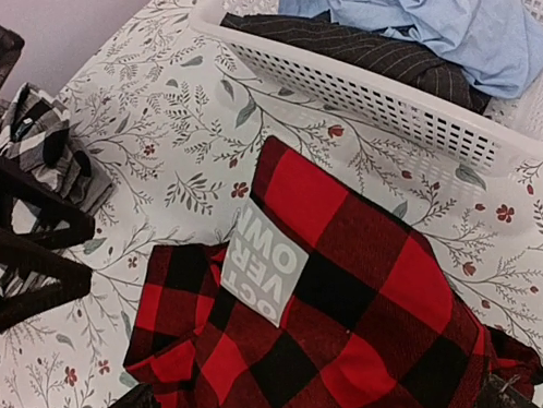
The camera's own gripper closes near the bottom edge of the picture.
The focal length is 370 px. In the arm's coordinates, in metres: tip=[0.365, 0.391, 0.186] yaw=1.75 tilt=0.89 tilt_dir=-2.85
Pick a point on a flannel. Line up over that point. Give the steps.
Flannel: pixel (344, 315)
Going straight down, the gripper lands at: (343, 393)
Offset right in the picture ≈ 0.002 m
Offset up in the picture ≈ 0.041 m
Picture right, in the arm's axes = (cos(yaw), sin(yaw)) = (cos(1.75), sin(1.75)) = (-0.178, 0.984)
Picture up, in the arm's axes = (-sin(yaw), cos(yaw)) = (-0.984, -0.178)
Move = offset right * picture right + offset up * picture up = 0.002 * (-0.178, 0.984) + 0.041 * (-0.984, -0.178) = (-0.041, -0.005) m
New position = tip + move = (0.365, 0.391) + (-0.041, -0.005) = (0.324, 0.386) m
Length of the move = sqrt((-0.041)^2 + (-0.005)^2) = 0.041 m
Already lined up (within 0.02 m)? 0.041 >= 0.02, so no
